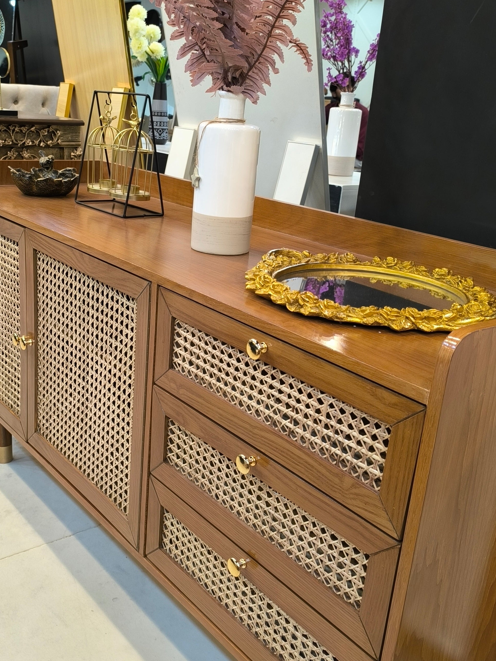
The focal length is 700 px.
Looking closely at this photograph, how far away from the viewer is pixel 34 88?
9.57 feet

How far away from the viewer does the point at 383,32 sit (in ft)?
5.30

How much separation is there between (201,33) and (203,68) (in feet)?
0.23

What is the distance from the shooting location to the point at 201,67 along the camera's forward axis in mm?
1539

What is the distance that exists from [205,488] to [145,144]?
145 cm

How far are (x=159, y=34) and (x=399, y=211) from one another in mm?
1189

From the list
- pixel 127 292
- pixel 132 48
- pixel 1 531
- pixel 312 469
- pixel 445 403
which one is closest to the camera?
pixel 445 403

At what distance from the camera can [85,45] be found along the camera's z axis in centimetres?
269

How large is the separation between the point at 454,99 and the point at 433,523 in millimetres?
936

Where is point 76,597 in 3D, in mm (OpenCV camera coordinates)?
(-432, 672, 1723)

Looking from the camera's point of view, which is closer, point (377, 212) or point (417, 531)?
point (417, 531)

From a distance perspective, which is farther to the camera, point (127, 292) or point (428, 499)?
point (127, 292)

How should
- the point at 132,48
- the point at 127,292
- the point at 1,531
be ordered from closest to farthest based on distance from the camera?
1. the point at 127,292
2. the point at 1,531
3. the point at 132,48

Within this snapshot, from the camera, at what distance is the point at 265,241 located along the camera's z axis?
5.77 feet

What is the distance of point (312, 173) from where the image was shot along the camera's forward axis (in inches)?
72.4

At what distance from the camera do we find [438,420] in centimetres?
88

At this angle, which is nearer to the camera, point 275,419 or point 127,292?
point 275,419

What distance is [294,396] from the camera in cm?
110

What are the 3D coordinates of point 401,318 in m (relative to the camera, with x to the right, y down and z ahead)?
(0.24, -0.02, 1.11)

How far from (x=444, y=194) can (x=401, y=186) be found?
115 mm

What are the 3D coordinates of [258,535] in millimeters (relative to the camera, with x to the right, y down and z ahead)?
(17, 358, 1218)

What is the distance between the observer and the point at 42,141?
2.61 meters

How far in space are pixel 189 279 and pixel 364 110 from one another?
2.23 ft
